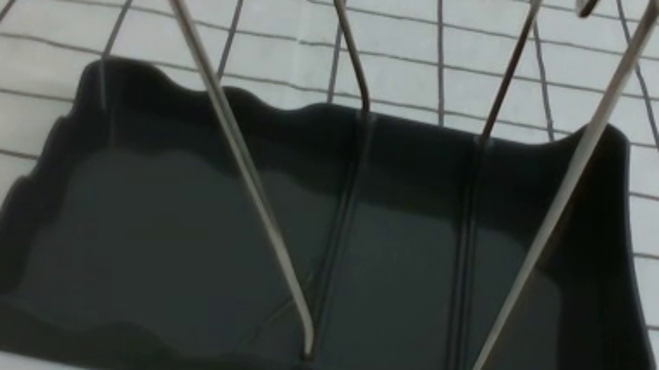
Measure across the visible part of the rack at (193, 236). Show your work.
Physical size ≈ 20.6 cm
Edges: (51, 131), (627, 165)
Size in the image = √((627 - 51)² + (165 - 131)²) = 577 px
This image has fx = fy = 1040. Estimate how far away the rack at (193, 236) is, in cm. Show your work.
Depth = focal length · physical size / size in the image = 1040 · 20.6 / 577 = 37.1 cm
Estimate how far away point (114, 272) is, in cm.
34.8
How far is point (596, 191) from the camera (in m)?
0.380
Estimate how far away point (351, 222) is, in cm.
38.7
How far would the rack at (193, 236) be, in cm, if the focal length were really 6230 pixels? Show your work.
Depth = focal length · physical size / size in the image = 6230 · 20.6 / 577 = 222.4 cm
